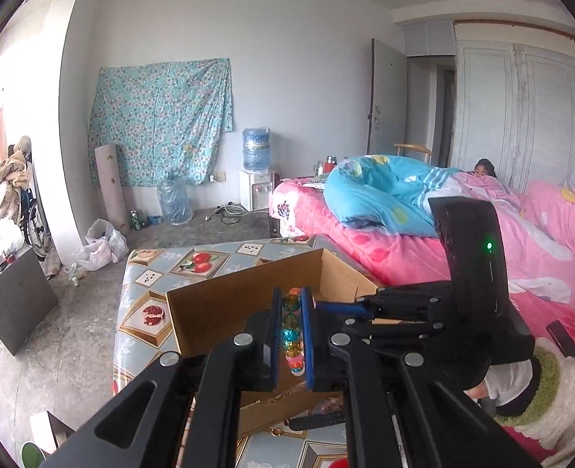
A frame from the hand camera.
Let me know the depth of the spot at (243, 151).
2.09 m
Distance from camera: which is greater, the spot at (336, 356) or the spot at (295, 342)?
the spot at (295, 342)
The spot at (389, 90) vs the spot at (220, 84): how much deeper into the scene is the first?
0.59 m
Along the viewing direction, how far away is the spot at (195, 80)?
1.66 m
How much distance lies between the spot at (295, 342) and the spot at (336, 356), point to point?
0.04 m
